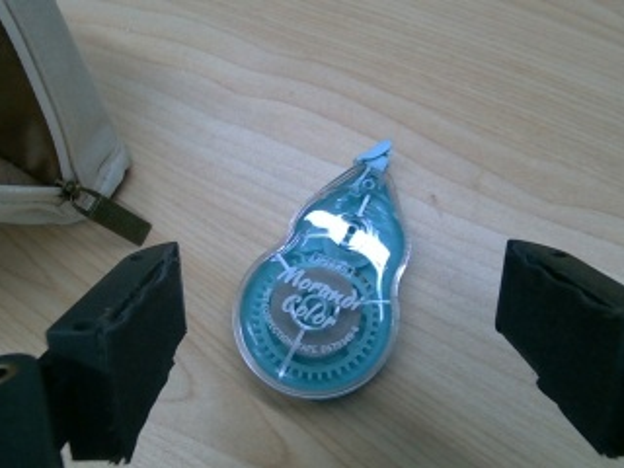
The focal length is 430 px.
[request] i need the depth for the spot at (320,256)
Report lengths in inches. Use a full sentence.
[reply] The z-distance from the camera to the spot at (320,256) is 5.5 inches.
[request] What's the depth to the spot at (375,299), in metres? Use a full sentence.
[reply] The estimated depth of the spot at (375,299) from the camera is 0.134 metres.
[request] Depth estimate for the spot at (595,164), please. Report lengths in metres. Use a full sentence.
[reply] The camera is separated from the spot at (595,164) by 0.165 metres.
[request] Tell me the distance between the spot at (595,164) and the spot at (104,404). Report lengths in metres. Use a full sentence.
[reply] Measured in 3D, the distance from the spot at (595,164) to the spot at (104,404) is 0.182 metres.
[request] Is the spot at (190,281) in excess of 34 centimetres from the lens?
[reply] no
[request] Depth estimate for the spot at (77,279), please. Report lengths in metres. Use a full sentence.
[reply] The estimated depth of the spot at (77,279) from the camera is 0.151 metres.
